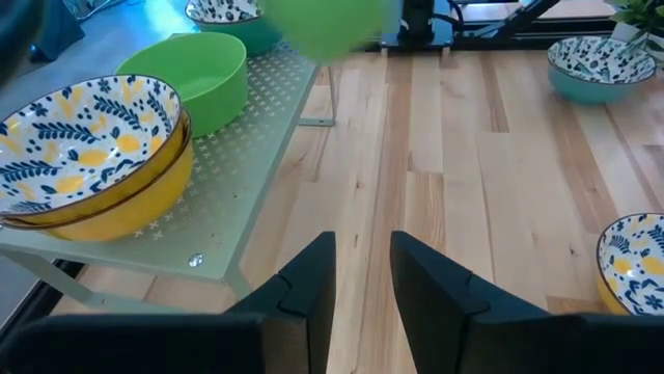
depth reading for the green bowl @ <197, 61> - 0.314 m
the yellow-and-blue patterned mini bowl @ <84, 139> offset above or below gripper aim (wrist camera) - up 0.008 m
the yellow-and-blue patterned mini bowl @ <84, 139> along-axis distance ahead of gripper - 0.140 m
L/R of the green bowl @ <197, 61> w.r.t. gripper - left
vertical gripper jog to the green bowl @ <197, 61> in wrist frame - up 0.062 m
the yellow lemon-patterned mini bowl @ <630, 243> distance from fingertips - 0.319 m
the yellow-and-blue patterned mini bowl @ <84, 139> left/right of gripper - left
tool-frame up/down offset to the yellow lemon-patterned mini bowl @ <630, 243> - down 0.092 m
